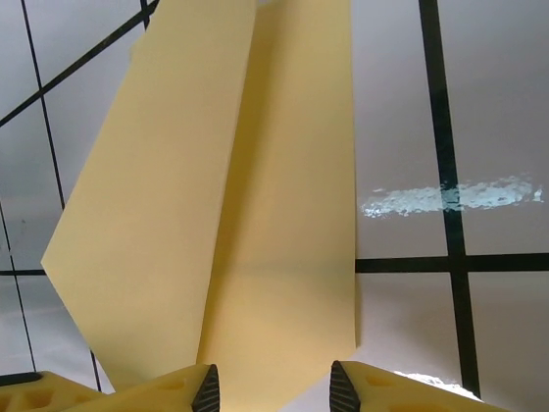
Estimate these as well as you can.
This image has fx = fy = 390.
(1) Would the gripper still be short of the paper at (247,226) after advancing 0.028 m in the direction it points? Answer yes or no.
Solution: Yes
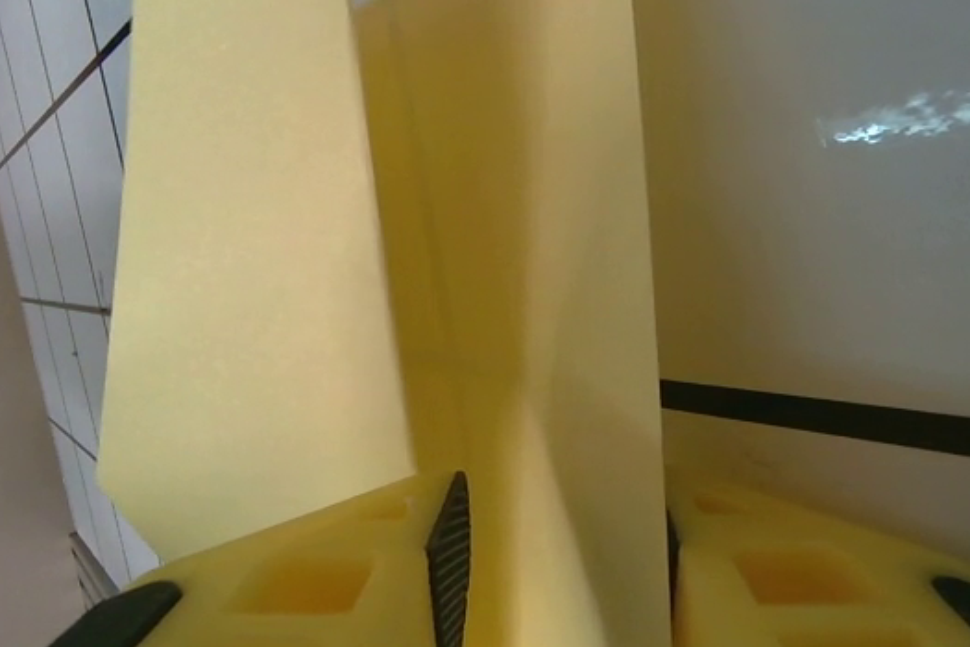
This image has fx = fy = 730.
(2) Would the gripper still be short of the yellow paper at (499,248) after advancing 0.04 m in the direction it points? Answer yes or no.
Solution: No
